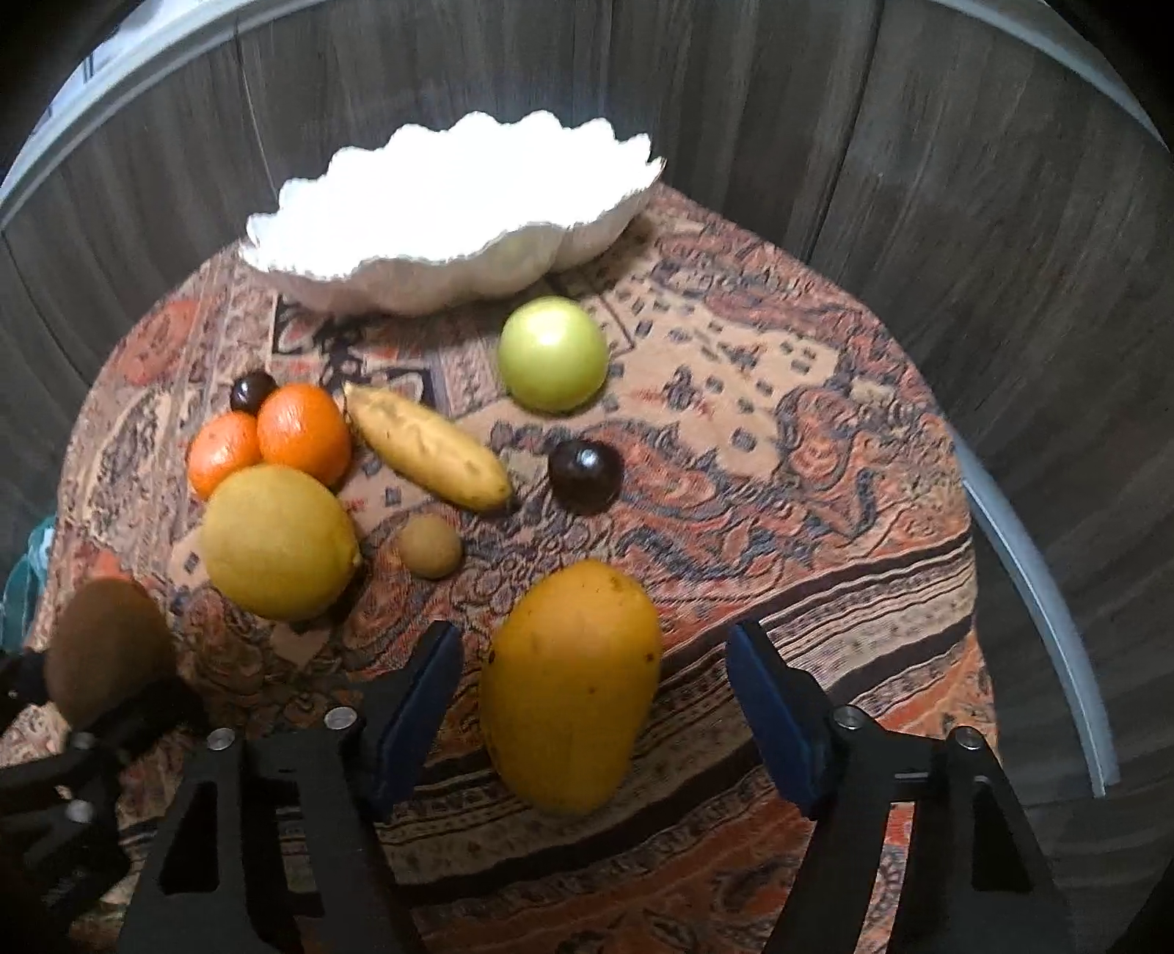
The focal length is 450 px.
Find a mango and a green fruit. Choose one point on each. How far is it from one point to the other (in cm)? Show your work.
Mango: at (572, 664), depth ~ 11.2 cm
Green fruit: at (552, 352), depth ~ 17.1 cm
Difference in the image plane ~ 10.1 cm
Depth difference = 17.1 - 11.2 = 5.9 cm
Total distance = sqrt(difference in the image plane**2 + depth difference**2) = sqrt(10.1**2 + 5.9**2) = 11.7 cm
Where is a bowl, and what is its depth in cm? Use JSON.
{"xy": [422, 223], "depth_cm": 28.5}
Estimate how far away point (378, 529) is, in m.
0.164
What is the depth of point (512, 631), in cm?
12.2
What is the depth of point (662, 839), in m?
0.113
